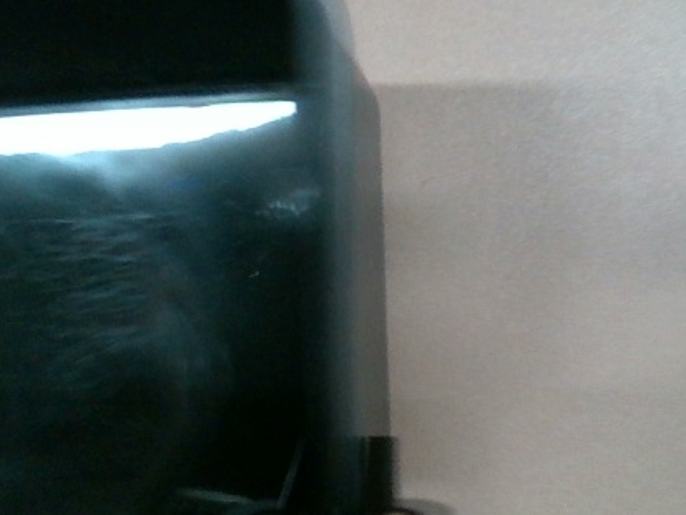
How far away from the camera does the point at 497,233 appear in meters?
0.218

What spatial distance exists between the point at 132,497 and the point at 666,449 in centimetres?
18.5

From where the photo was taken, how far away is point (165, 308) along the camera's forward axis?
21.1cm

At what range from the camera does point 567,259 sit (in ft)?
0.707

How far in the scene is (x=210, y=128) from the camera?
20.1 centimetres

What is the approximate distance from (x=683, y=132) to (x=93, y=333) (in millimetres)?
205

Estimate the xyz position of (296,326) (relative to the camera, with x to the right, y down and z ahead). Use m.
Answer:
(-0.014, 0.022, 0.207)

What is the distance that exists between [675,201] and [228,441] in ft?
0.552

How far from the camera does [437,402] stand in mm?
228

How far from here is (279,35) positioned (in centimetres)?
15.8

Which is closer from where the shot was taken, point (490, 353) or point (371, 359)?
point (371, 359)

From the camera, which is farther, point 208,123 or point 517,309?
point 517,309

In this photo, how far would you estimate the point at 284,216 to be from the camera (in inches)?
7.96

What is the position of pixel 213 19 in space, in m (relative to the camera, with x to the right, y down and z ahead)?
(-0.029, -0.054, 0.147)

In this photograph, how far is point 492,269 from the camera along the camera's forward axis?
0.722 ft

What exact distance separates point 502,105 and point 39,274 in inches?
6.40

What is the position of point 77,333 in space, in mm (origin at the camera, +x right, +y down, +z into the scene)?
(-87, 25, 217)

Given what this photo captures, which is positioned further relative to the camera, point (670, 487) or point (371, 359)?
point (670, 487)

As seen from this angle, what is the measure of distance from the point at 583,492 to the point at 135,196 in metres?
0.185

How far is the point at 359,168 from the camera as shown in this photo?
193 millimetres

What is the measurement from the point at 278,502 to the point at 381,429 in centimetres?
8.4
